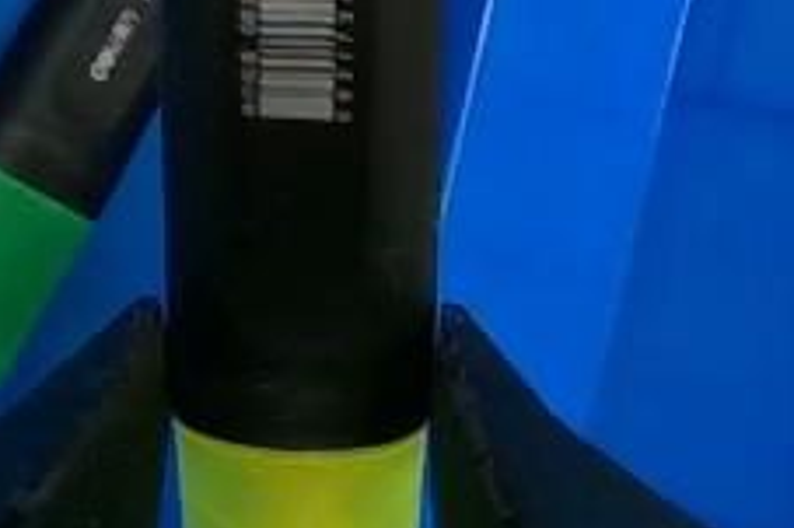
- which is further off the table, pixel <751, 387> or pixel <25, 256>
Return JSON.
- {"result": "pixel <751, 387>"}
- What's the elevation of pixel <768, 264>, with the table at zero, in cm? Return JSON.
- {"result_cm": 3.9}
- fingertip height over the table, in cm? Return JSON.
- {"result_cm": 10.3}
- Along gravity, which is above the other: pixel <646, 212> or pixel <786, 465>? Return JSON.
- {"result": "pixel <786, 465>"}
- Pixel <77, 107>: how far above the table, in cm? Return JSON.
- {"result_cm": 2.0}
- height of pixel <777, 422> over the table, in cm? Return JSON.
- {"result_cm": 5.3}
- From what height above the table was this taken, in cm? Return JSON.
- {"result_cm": 23.7}
